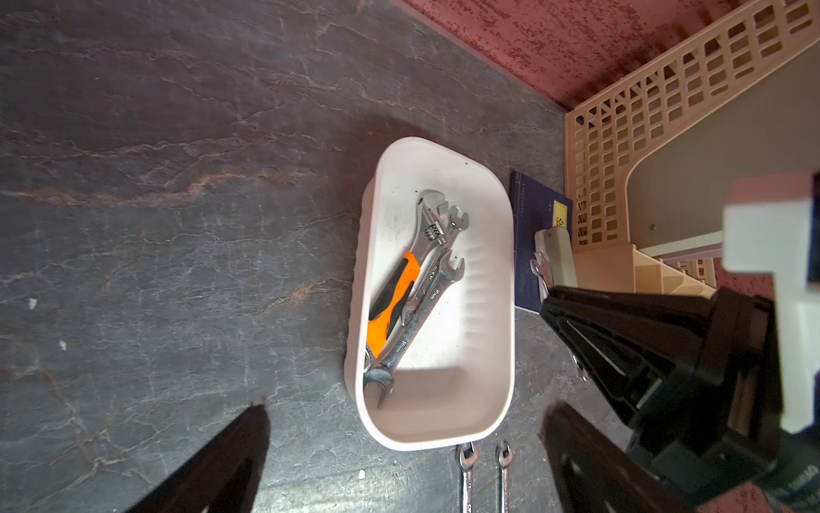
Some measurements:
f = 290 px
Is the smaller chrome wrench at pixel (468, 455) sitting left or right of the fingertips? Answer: Right, judging by the image.
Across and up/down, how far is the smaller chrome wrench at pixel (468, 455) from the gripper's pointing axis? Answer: Move 6.9 cm to the right and 24.2 cm down.
